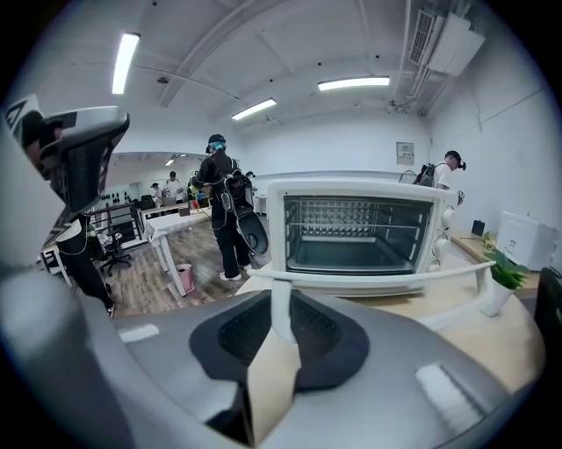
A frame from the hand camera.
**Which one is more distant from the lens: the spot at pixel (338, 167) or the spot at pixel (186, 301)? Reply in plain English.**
It would be the spot at pixel (338, 167).

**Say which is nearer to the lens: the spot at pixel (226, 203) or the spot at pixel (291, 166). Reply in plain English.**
It's the spot at pixel (226, 203).

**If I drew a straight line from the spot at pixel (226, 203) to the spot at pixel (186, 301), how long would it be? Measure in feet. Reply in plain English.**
Roughly 3.6ft.

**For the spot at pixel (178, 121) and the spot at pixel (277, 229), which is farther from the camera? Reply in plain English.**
Looks like the spot at pixel (178, 121).

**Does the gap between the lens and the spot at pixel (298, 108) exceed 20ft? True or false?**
false

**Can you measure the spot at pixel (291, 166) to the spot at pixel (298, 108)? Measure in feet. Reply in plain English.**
I'd say 5.6ft.

